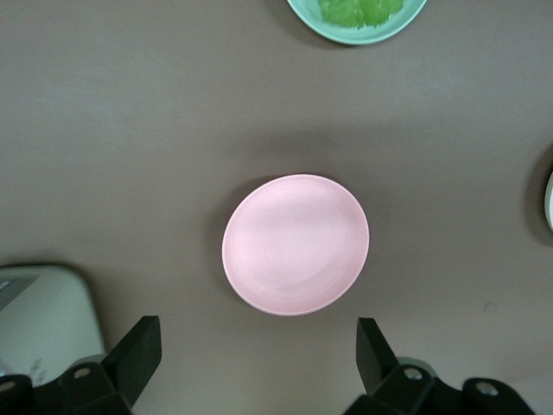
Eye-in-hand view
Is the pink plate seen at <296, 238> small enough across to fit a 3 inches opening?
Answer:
no
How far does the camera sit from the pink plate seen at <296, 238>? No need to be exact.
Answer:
18 inches
